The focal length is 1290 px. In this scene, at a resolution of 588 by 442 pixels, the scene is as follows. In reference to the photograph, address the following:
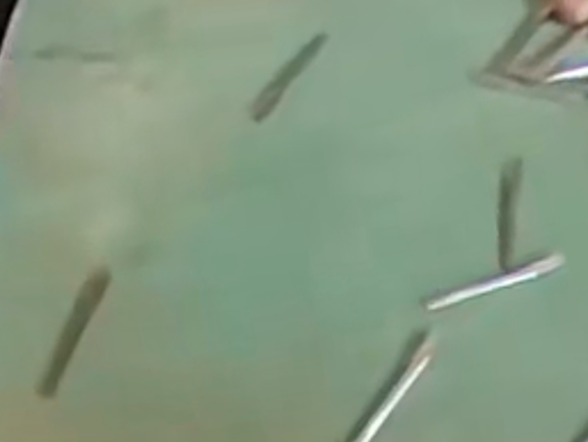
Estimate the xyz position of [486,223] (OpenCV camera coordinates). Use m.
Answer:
(0.089, 0.001, 0.598)

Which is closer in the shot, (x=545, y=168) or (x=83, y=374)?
(x=83, y=374)

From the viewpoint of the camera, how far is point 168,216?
0.612 meters

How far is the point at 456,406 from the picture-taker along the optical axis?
531mm

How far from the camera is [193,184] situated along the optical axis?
625 mm

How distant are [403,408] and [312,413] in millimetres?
38

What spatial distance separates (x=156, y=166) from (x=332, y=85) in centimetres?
10.0

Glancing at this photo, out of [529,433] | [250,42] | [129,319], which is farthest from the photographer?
[250,42]

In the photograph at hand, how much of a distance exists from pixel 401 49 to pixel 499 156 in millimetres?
90

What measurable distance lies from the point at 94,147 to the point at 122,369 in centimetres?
13.1

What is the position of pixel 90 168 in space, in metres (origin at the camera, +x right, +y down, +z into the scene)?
(-0.096, -0.025, 0.631)

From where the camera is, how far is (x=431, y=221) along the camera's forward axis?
0.602 m

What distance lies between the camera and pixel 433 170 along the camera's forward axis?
62.2cm

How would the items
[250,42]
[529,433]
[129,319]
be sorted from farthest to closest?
[250,42] > [129,319] > [529,433]

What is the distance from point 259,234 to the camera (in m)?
0.603

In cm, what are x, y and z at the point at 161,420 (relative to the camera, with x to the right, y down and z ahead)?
(-5.5, 8.3, 54.2)

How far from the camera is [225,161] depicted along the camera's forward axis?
0.636 metres

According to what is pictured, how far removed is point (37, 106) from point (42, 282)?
0.116 meters

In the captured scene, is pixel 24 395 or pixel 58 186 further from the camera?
pixel 58 186

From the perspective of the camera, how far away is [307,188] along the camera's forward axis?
620mm

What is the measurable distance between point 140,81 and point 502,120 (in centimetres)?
18.6

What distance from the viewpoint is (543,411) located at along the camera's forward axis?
0.525m

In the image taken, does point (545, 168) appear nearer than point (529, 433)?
No
